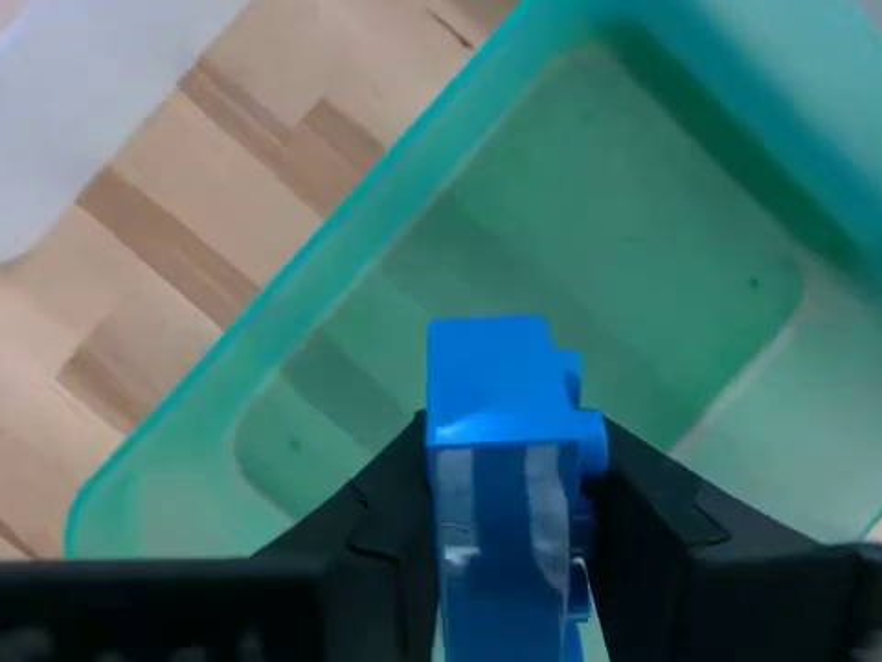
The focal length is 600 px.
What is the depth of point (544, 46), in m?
0.173
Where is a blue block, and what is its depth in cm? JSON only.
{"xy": [517, 444], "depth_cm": 7.4}
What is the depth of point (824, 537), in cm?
20.0
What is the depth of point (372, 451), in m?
0.183
